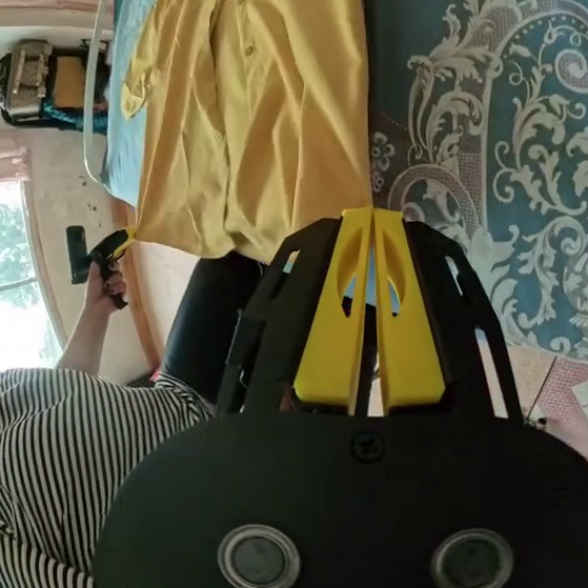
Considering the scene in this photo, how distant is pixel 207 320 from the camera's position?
0.478 metres

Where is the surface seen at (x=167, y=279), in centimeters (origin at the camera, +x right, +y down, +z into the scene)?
(-102.1, -7.8, 234.0)

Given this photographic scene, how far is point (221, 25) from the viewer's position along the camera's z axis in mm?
307

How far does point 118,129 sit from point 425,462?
1.059m

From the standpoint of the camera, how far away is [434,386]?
6.2 cm

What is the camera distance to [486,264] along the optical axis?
0.199m

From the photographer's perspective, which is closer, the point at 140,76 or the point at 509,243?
the point at 509,243

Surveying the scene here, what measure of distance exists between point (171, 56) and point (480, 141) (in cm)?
53.9

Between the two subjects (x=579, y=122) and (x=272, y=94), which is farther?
(x=272, y=94)

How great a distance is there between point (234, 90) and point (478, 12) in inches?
12.15

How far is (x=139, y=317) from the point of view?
10.406ft

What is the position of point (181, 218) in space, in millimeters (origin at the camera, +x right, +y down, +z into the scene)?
(-192, -116, 475)

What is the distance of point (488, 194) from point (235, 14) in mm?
401

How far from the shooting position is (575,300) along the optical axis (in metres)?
0.156

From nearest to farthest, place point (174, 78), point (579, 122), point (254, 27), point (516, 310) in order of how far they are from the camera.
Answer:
point (579, 122), point (516, 310), point (254, 27), point (174, 78)

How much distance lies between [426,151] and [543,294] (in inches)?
5.99

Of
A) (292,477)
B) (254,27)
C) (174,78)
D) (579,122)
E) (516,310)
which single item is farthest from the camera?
(174,78)

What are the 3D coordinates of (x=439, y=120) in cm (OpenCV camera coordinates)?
(11.2, -13.6, 18.5)

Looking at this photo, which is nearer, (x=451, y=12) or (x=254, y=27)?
(x=451, y=12)

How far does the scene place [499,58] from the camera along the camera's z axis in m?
0.131

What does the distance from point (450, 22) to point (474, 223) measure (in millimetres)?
174

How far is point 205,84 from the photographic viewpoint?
363 millimetres

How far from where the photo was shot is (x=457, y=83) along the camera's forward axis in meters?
0.162
